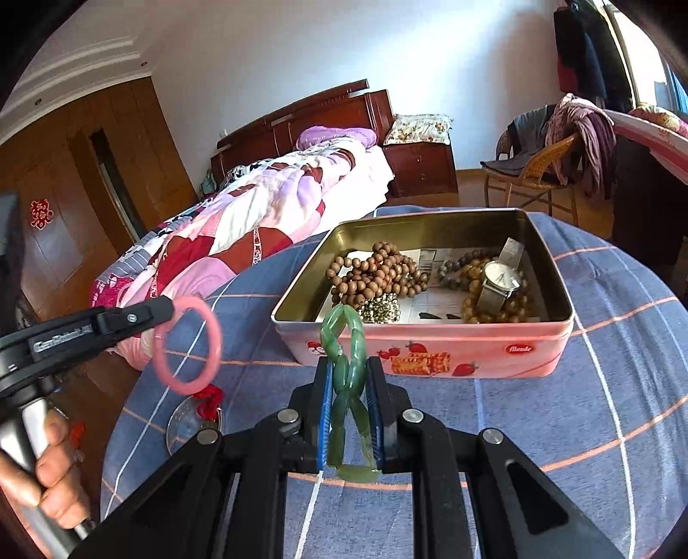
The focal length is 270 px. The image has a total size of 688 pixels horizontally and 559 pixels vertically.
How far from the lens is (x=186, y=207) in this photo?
2791mm

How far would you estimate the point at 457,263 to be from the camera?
0.22m

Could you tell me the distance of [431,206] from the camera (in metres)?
1.71

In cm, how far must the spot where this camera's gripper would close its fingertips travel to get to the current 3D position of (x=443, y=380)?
6.5

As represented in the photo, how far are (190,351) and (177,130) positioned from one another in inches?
142.51

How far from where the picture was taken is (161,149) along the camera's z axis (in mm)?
2311

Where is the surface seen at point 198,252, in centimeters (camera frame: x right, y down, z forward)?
(-47.9, -14.1, 74.7)

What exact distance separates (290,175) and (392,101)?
155.1cm

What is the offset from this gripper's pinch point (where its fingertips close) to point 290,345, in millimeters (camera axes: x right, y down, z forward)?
(-40, -2, 51)

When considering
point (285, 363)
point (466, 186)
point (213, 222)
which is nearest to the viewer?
point (285, 363)

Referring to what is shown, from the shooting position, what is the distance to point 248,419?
16.8 cm

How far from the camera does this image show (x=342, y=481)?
0.12 m

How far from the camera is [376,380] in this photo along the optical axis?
96mm

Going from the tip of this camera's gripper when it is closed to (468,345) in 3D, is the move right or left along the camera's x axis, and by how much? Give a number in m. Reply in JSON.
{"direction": "right", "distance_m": 0.063}

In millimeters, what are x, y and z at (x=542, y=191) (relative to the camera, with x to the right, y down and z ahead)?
(1059, -565, 1051)

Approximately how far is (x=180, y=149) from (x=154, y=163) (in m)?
0.44

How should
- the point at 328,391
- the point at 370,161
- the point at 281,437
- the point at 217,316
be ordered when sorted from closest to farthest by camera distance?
the point at 281,437 < the point at 328,391 < the point at 217,316 < the point at 370,161

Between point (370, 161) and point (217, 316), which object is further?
point (370, 161)

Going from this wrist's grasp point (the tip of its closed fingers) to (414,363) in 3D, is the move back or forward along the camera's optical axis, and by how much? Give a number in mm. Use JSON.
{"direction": "forward", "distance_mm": 22}

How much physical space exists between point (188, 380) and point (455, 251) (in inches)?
11.38

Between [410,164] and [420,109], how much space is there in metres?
0.57

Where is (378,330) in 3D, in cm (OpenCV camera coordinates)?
(1.7, 1.9, 14.4)

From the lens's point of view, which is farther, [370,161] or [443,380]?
[370,161]

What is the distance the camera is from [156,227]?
59.38 inches

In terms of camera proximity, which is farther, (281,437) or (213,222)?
(213,222)

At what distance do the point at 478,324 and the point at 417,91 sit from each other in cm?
228.9

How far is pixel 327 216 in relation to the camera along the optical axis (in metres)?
0.94
